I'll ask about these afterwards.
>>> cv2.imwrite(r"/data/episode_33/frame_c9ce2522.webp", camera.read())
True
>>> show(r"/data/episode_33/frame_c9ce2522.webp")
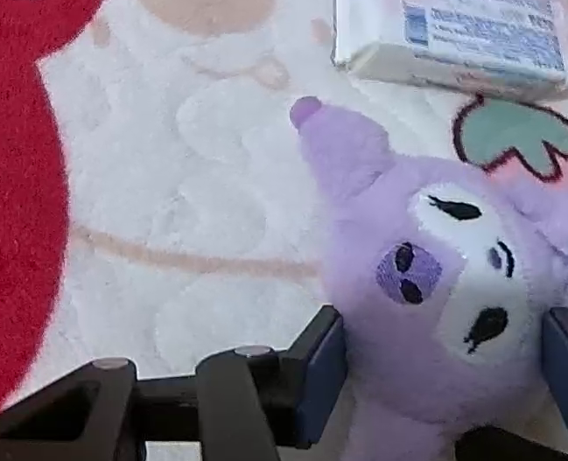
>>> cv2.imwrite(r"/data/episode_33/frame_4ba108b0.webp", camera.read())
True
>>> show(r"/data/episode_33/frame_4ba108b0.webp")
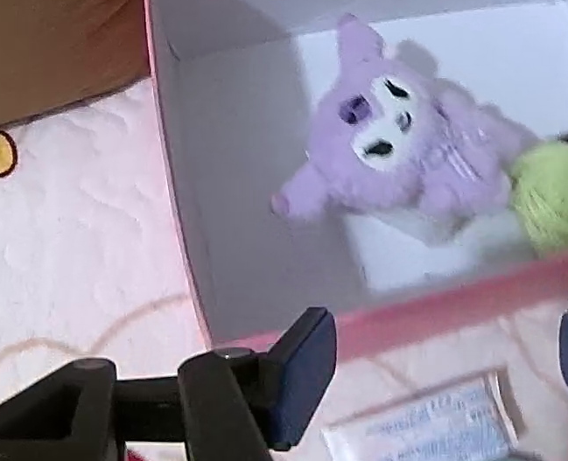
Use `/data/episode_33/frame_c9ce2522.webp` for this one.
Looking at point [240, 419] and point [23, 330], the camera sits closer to point [240, 419].
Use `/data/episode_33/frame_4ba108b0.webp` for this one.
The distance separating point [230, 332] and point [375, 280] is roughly 8.2 centimetres.
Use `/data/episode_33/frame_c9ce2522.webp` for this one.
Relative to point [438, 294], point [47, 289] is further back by 2.5 centimetres.
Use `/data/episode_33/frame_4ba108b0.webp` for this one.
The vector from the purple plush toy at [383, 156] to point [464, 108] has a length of 5.2 centimetres.
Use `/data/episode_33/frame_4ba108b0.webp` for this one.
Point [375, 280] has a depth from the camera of 34.4 centimetres.
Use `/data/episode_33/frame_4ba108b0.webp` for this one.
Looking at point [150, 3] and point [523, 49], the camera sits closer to point [150, 3].
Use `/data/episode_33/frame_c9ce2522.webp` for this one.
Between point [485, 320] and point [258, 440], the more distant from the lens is point [485, 320].
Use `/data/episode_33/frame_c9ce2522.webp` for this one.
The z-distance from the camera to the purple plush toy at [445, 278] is 13.9 centimetres.
